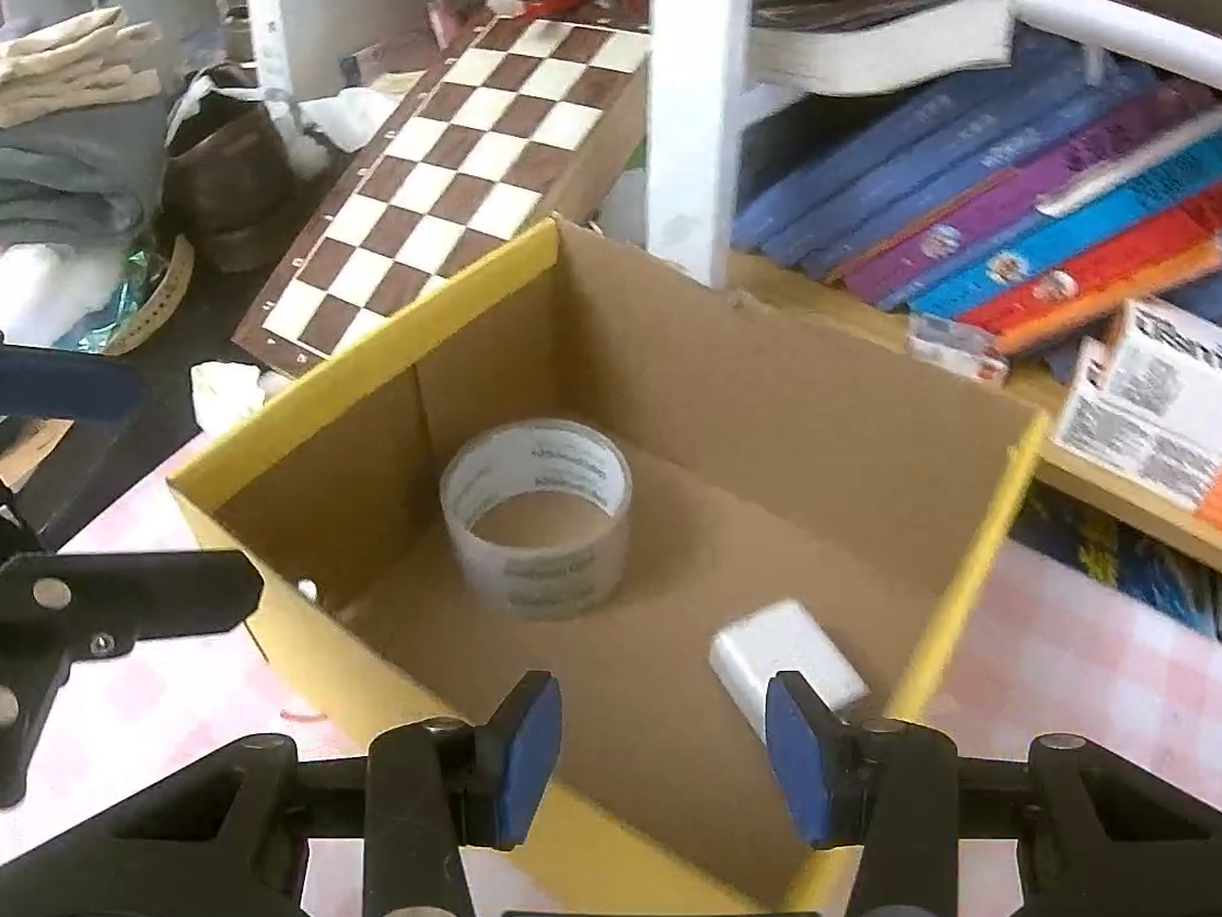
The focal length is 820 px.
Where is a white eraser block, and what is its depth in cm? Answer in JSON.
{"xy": [779, 638], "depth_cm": 31.6}
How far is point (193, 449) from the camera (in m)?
0.418
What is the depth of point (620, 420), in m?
0.422
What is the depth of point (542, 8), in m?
0.432
